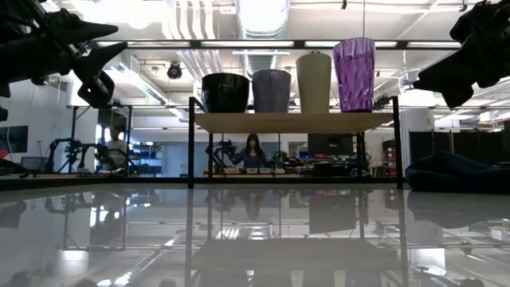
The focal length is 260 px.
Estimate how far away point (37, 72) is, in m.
0.390
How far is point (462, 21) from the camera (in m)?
0.387
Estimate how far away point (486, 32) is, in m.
0.363
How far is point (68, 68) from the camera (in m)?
0.400
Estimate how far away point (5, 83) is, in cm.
40.8
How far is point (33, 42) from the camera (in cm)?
36.9
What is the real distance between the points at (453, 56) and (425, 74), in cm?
3.8
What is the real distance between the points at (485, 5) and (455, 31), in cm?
5.7
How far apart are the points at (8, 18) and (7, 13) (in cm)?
0.9
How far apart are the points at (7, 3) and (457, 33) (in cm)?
62.2
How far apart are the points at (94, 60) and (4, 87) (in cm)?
15.4
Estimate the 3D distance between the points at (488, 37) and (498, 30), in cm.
1.2
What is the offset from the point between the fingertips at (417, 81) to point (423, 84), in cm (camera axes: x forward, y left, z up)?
0.8, -1.5, -0.2
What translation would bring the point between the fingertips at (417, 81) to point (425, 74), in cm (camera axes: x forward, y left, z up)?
-1.8, -0.2, 0.6
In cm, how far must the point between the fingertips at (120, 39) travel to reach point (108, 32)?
1.9
